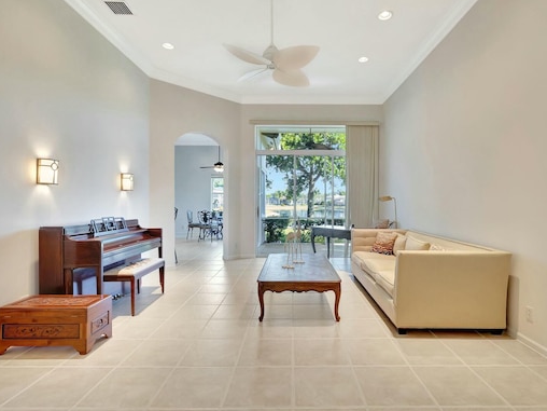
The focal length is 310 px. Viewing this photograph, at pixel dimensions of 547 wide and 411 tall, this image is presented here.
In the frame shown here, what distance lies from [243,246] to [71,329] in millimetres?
4351

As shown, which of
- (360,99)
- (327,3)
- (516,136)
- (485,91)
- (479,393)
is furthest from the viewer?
(360,99)

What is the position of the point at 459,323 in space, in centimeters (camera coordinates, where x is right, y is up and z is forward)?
(172, -108, 273)

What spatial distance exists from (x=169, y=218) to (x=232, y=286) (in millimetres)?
1997

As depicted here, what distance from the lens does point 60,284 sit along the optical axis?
3.17 meters

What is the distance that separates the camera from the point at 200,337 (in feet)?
9.48

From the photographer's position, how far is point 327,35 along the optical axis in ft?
14.1

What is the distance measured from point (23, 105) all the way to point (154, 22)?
2.00 meters

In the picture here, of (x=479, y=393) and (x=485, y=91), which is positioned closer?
(x=479, y=393)

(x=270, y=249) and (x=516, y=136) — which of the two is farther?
(x=270, y=249)

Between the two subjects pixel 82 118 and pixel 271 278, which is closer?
pixel 271 278

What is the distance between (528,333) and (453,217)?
1.50 metres

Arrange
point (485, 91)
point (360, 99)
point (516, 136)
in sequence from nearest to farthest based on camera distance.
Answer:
point (516, 136) < point (485, 91) < point (360, 99)

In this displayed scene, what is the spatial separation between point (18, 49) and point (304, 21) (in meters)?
2.99

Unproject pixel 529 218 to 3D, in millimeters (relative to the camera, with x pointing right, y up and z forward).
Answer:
(2125, -107, 2425)

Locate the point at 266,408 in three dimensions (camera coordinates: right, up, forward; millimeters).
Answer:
(-35, -1197, 1826)

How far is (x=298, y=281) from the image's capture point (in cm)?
307

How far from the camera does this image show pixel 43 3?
332 centimetres

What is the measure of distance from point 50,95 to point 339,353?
12.3 ft

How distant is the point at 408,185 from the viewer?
205 inches

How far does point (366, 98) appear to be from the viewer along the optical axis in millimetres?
6679

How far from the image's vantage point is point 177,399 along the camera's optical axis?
1.95 meters

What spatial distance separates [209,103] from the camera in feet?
21.1
